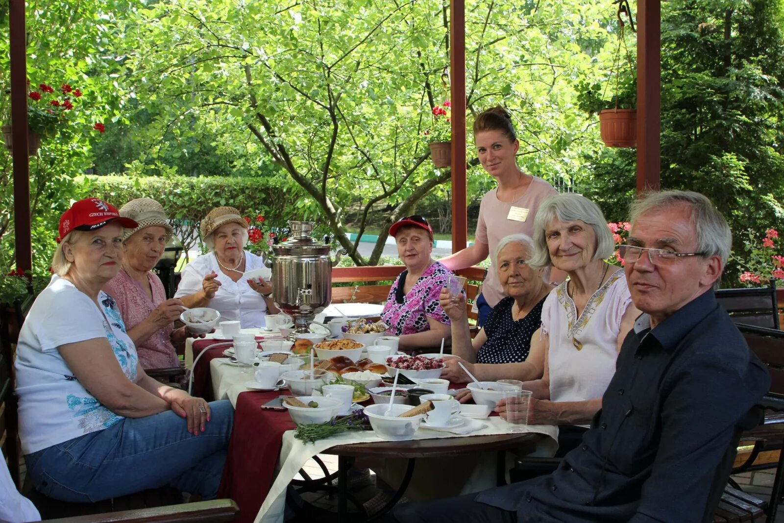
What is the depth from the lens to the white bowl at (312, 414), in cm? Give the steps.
Opposite edges: (284, 406), (341, 403)
Real size across the line of sight ~ 15.3 cm
Size in pixels = sqrt((341 - 284)**2 + (406 - 403)**2) = 57 px
Focal length ~ 740 px
Distance from the camera = focal length * real size / size in pixels = 740 * 15.3 / 57 = 198.6 cm
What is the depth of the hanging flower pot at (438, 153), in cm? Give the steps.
Opposite edges: (440, 141), (440, 168)
Real size across the line of sight ~ 22.9 cm
Size in pixels = 168 - 141 = 27 px
Distance from the camera = focal length * real size / size in pixels = 740 * 22.9 / 27 = 627.6 cm
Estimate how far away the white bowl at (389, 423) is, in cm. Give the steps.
Opposite edges: (367, 416), (422, 417)
Real size across the line of sight ~ 14.2 cm
Size in pixels = sqrt((422 - 367)**2 + (417 - 416)**2) = 55 px
Distance from the camera = focal length * real size / size in pixels = 740 * 14.2 / 55 = 191.1 cm
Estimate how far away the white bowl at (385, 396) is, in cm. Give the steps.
Opposite edges: (369, 395), (407, 395)
Real size across the line of sight ~ 11.1 cm
Size in pixels = 407 - 369 = 38 px
Distance from the camera = focal length * real size / size in pixels = 740 * 11.1 / 38 = 216.2 cm
